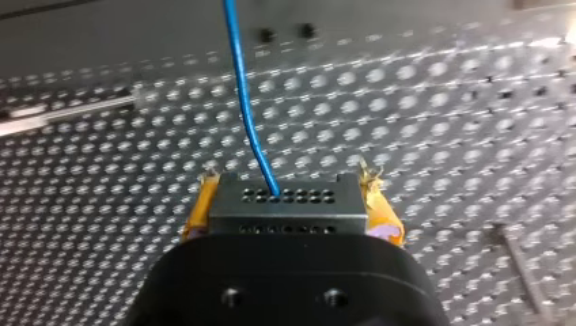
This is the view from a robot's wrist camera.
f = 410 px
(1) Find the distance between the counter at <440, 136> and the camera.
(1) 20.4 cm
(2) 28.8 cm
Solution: (2)
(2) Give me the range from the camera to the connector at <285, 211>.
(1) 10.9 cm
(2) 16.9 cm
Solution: (1)
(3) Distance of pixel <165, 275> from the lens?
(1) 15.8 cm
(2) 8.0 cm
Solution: (2)
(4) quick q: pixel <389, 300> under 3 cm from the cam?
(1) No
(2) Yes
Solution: (1)
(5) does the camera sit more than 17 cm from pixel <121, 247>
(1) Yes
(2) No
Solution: (1)
